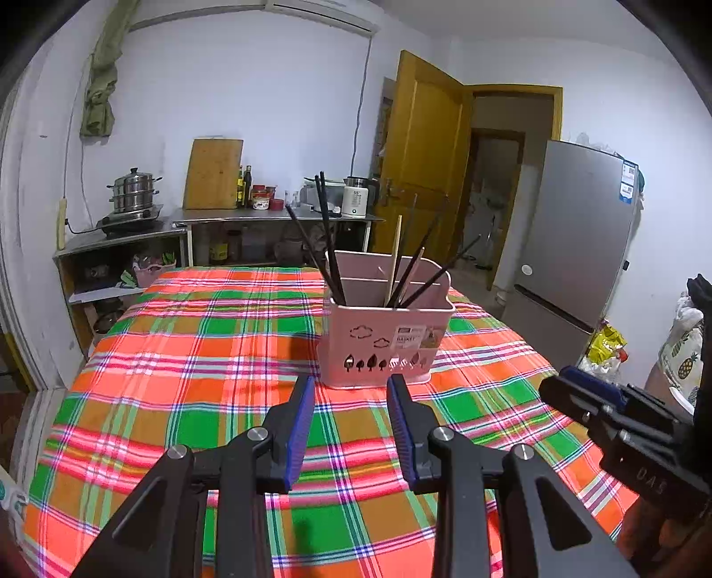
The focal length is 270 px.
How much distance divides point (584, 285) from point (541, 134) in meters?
2.368

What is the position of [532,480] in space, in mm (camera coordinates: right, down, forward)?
(47, 44, 49)

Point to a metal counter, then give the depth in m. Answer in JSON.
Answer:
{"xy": [276, 217], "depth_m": 1.265}

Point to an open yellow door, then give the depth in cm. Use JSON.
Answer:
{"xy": [423, 164], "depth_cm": 166.9}

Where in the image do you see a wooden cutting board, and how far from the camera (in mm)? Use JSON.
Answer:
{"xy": [213, 174], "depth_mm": 1304}

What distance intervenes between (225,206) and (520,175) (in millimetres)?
2952

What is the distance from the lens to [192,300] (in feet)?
1.420

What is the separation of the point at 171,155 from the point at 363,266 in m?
1.580

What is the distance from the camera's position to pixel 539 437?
0.262 metres

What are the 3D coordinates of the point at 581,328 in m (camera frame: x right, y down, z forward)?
(1.008, 0.079, 0.893)

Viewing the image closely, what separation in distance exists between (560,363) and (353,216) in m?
1.326

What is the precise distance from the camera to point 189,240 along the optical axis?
1.080m

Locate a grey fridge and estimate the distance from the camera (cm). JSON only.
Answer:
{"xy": [574, 240], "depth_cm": 87.8}

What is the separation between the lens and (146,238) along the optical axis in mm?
917

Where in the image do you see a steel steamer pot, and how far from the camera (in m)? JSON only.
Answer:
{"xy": [133, 189], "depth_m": 0.893}

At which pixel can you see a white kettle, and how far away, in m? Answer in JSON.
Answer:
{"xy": [356, 202], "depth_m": 1.456}

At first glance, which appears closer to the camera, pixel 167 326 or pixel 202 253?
pixel 167 326

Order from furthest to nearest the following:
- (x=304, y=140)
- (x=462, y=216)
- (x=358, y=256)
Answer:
(x=462, y=216) → (x=304, y=140) → (x=358, y=256)

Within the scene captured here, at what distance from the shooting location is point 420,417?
8.6 centimetres

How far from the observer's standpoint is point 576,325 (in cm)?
91.4

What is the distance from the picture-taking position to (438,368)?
14.84 inches

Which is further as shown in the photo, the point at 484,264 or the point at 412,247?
the point at 484,264

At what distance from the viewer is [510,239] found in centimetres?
269.9
